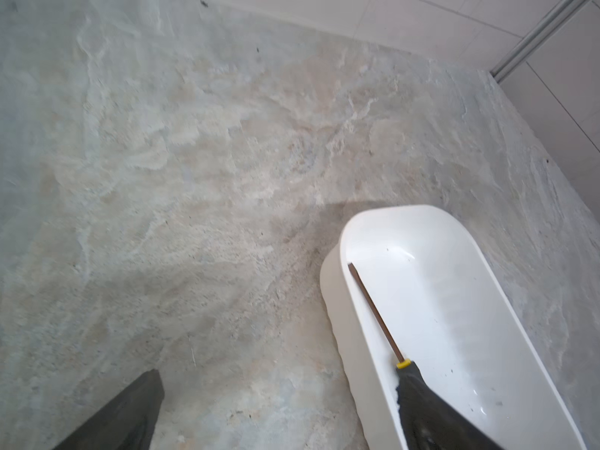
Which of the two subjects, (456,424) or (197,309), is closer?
(456,424)

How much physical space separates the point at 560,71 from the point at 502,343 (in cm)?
75.0

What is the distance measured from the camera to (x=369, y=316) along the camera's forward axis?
9.69 inches

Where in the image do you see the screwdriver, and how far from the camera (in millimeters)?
[377,311], 248 millimeters

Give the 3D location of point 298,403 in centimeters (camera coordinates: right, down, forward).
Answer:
(-0.2, 13.1, 19.6)

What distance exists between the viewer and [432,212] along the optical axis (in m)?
0.25

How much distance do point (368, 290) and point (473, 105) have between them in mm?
499

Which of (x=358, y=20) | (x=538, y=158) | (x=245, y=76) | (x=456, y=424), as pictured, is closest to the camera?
(x=456, y=424)

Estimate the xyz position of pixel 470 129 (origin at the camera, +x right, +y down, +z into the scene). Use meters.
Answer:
(0.319, -0.167, 0.492)

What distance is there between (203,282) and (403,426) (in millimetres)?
168

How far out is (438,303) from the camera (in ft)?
0.93

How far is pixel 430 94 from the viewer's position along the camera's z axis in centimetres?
49.6

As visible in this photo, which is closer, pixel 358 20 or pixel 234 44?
pixel 234 44

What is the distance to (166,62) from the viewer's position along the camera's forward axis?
11.48 inches

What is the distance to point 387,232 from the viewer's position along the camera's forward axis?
0.27m

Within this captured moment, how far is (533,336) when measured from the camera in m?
0.32

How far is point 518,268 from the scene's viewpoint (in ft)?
1.21

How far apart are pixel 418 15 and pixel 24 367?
0.73 metres

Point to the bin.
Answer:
(457, 291)
